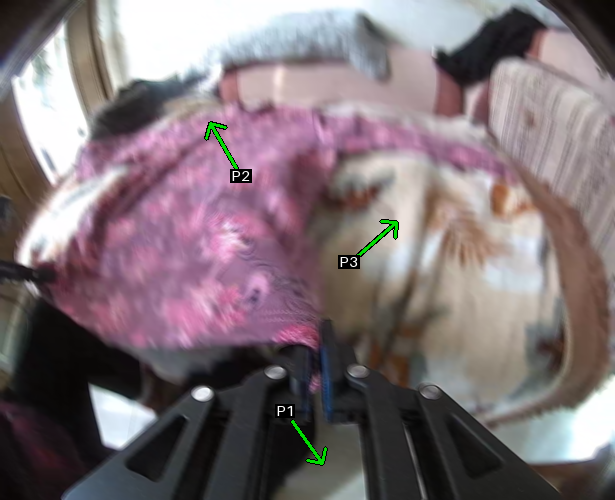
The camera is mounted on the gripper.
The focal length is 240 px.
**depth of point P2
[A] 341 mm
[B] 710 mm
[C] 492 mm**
C

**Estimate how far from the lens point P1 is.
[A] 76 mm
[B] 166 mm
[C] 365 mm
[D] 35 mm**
B

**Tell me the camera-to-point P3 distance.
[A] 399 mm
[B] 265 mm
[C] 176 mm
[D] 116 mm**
B

